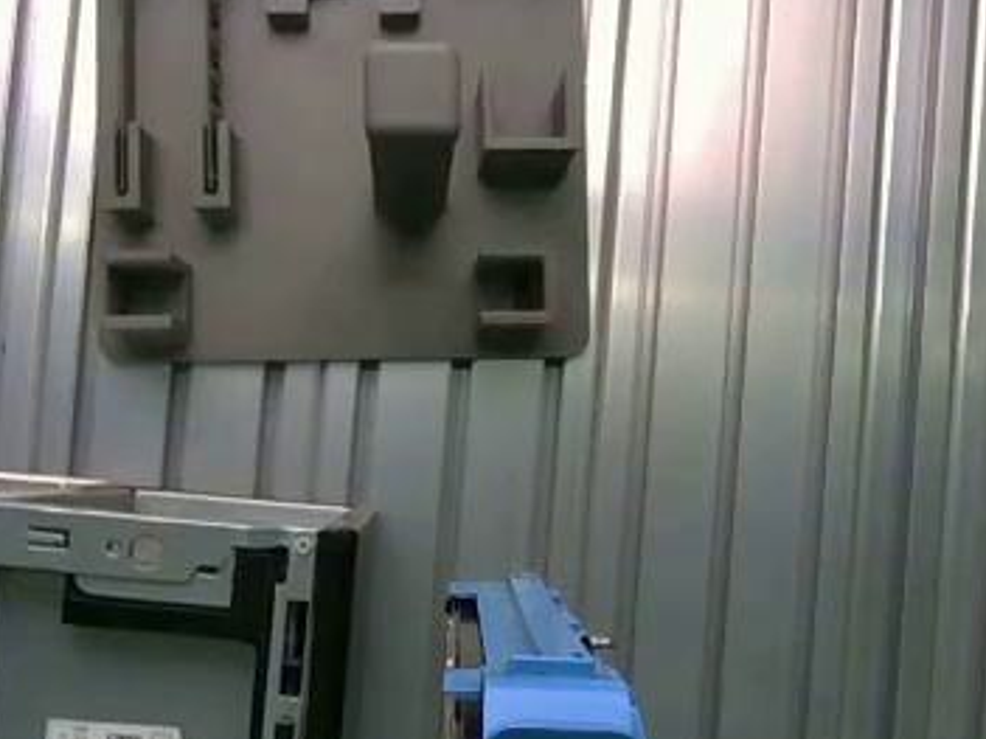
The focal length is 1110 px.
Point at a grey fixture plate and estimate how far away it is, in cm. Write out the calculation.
Location: (344, 155)
Opposite edges: (100, 111), (583, 100)
Span in the image = √((583 − 100)² + (111 − 100)²) = 483 px
Actual span ≈ 20.1 cm
Distance from the camera = focal length × actual span ÷ span in the image = 1110 × 20.1 ÷ 483 = 46.2 cm
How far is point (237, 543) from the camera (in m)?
0.30
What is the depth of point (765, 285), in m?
0.49
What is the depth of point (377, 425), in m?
0.48
